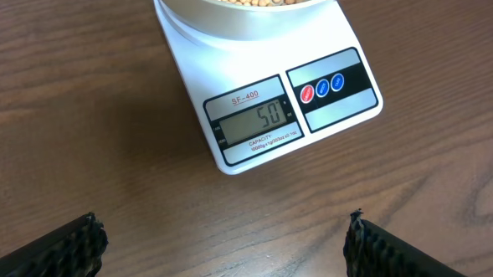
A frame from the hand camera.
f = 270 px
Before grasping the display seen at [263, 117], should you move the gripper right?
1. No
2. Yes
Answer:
2
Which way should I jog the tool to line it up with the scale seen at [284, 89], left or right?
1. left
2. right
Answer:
2
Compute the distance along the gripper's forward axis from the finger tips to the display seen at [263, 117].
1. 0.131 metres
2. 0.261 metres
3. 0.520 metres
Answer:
1
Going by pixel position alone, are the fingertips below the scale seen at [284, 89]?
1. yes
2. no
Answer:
1
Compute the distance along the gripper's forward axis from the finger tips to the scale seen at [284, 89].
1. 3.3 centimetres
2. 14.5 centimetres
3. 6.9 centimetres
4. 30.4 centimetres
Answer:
2
